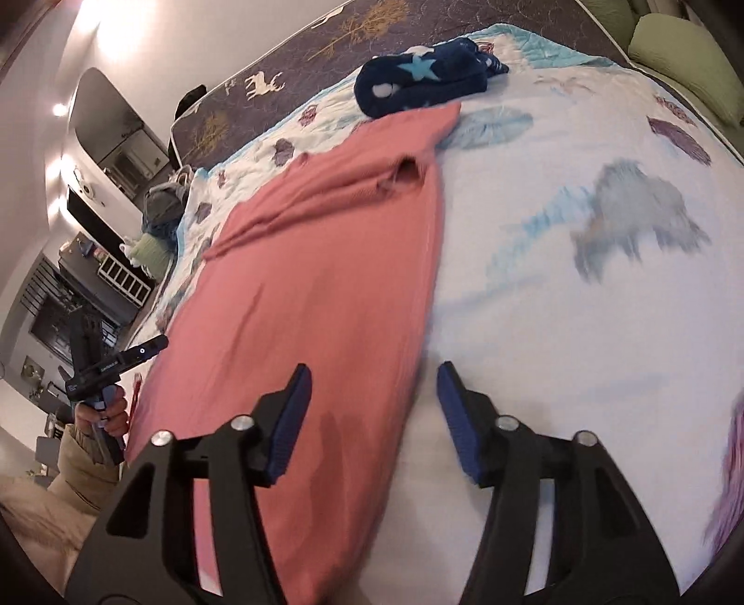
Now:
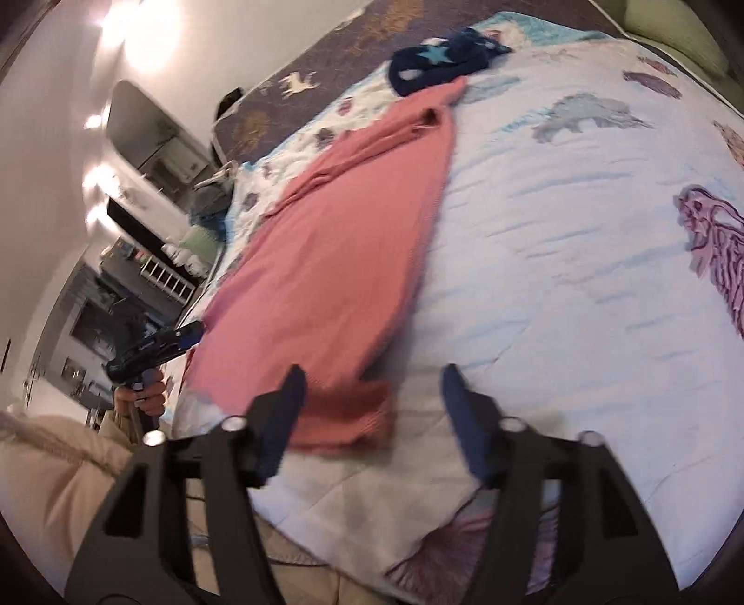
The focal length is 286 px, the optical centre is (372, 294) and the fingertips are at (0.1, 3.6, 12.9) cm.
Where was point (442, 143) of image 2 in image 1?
[424, 218]
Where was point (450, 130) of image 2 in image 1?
[437, 197]
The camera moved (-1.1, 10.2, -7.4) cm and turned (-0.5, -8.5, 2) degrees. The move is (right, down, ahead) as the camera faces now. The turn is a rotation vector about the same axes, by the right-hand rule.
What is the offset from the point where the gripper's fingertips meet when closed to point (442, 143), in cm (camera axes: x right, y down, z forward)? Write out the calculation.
Match in image 1: (424, 218)
Lens distortion: too large to triangulate
Estimated depth ~ 23.7 cm
Right of the camera ~ 6.6 cm
Down from the camera ~ -14.3 cm
From the fingertips = (right, down, depth) - fingertips = (6.6, -14.3, 23.7) - (0.1, 3.6, 12.9) = (6.5, -17.9, 10.8) cm
Between the fingers? no
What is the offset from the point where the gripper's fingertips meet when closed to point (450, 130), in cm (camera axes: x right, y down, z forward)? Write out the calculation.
Match in image 1: (437, 197)
Lens distortion: too large to triangulate
Estimated depth ~ 24.0 cm
Right of the camera ~ 7.7 cm
Down from the camera ~ -16.1 cm
From the fingertips = (right, down, depth) - fingertips = (7.7, -16.1, 24.0) - (0.1, 3.6, 12.9) = (7.6, -19.7, 11.1) cm
Between the fingers? no
